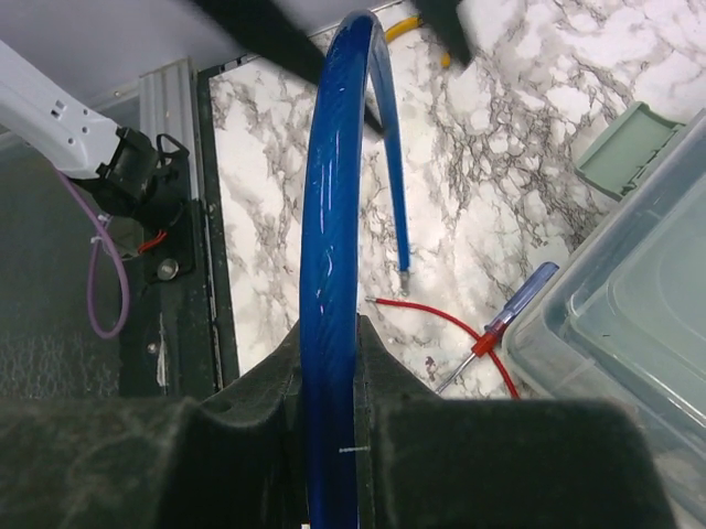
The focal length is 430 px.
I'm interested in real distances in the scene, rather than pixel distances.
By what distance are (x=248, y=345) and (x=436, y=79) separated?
41.5 cm

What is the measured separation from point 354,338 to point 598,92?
0.545m

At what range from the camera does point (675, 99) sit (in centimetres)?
47.9

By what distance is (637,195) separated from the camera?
0.243 metres

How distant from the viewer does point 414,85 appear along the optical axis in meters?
0.576

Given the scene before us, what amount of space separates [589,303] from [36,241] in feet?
2.409

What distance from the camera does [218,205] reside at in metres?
0.588

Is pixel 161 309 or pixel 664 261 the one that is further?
pixel 161 309

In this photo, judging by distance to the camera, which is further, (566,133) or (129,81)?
(129,81)

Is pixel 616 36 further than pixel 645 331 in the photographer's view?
Yes

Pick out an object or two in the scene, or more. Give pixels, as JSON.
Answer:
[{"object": "blue cable", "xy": [331, 165]}]

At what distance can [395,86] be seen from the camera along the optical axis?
58.4cm

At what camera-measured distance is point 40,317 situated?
0.588 meters

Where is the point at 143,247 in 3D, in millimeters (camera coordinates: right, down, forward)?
(-282, -27, 571)

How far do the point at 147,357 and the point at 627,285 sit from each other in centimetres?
50.7

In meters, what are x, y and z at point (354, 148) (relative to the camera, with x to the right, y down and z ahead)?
(0.000, -0.027, 0.098)

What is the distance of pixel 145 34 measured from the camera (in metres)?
0.657

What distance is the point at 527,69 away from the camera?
540 mm
